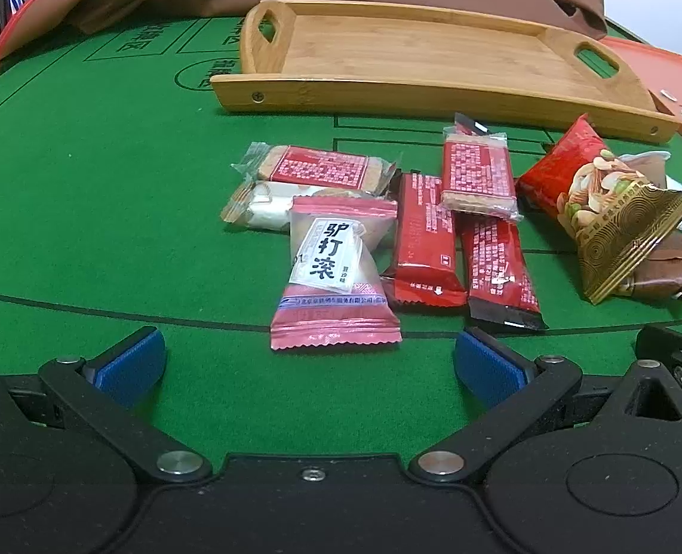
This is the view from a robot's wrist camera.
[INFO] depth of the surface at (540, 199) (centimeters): 21
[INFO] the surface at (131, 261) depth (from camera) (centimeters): 19
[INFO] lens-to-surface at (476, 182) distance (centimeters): 20
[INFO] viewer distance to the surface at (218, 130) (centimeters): 27
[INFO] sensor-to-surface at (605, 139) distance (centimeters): 29
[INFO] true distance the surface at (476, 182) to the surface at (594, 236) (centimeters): 6
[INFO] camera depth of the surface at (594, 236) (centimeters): 17
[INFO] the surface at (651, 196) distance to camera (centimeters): 16
